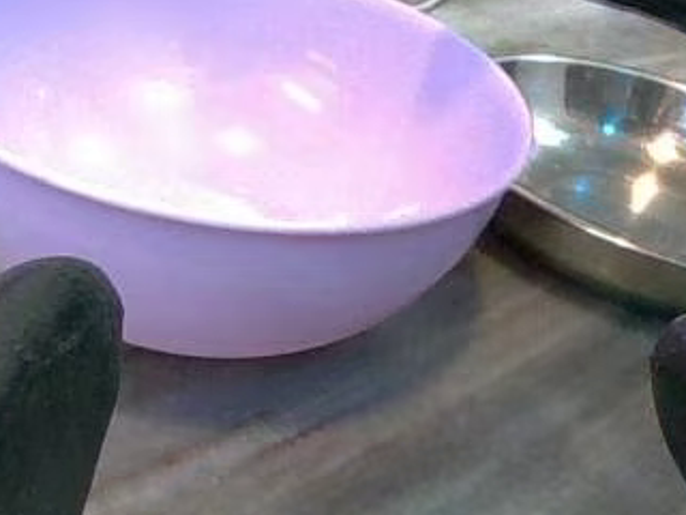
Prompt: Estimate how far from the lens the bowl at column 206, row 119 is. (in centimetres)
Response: It's 26.4 cm away.

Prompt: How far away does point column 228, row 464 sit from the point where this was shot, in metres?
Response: The camera is 0.186 m from point column 228, row 464.

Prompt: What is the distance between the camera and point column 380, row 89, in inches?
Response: Roughly 10.3 in.

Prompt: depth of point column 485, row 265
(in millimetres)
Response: Point column 485, row 265 sits about 275 mm away.

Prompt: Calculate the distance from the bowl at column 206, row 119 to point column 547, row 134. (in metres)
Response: Best guess: 0.141 m.

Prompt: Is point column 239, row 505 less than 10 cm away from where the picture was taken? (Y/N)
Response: N

